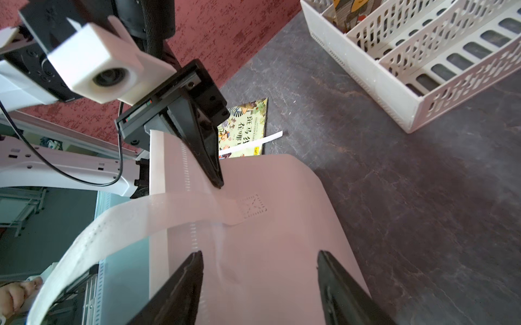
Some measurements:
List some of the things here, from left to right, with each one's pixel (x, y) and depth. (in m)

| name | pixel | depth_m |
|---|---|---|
| white paper strip | [257, 143] | 0.441 |
| white plastic basket | [419, 60] | 0.296 |

